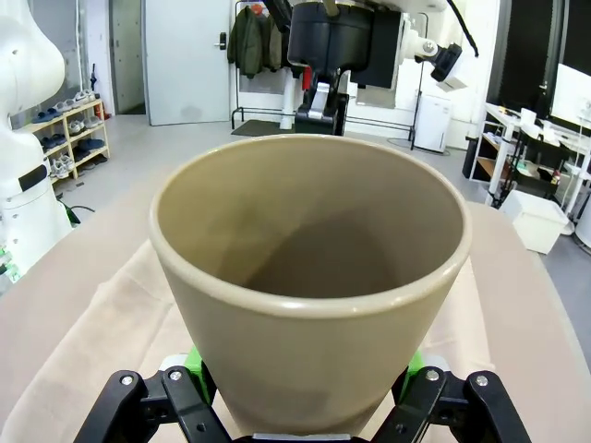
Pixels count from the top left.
The nearer to the camera, of the surface at [554, 118] and the tumbler at [310, 269], is the tumbler at [310, 269].
Seen from the camera, the surface at [489, 266] lies at a depth of 34.9 cm.
The surface at [186, 411] appears at a camera distance of 7.9 cm.
Comparing how far the surface at [454, 347] and the surface at [297, 360] are from the camera, the farther is the surface at [454, 347].
The distance between the lens and the surface at [476, 232] is 41.0 cm.
Measured from the camera, the surface at [142, 192] is 46.6 cm away.
